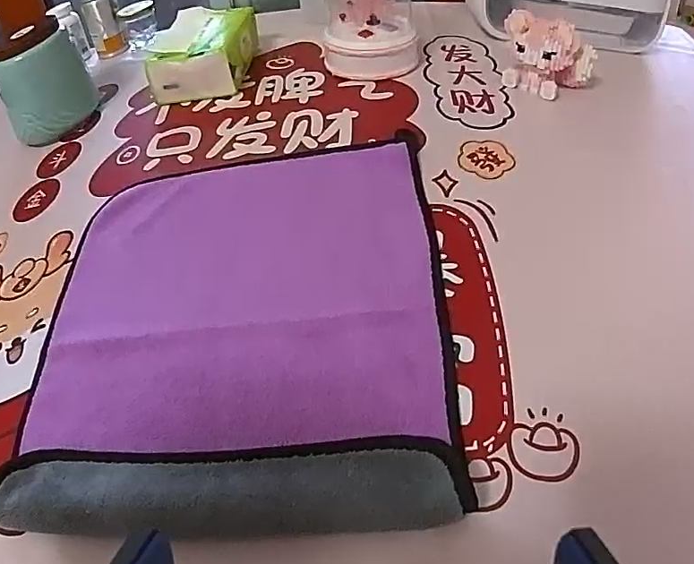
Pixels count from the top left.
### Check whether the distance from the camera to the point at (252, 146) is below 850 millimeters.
yes

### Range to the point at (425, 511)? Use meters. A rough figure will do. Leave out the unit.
0.26

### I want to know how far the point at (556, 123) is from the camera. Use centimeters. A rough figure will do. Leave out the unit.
50

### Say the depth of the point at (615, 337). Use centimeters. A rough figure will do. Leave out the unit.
34

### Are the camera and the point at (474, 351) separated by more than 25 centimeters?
yes

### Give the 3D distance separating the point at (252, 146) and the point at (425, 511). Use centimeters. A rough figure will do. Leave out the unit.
38

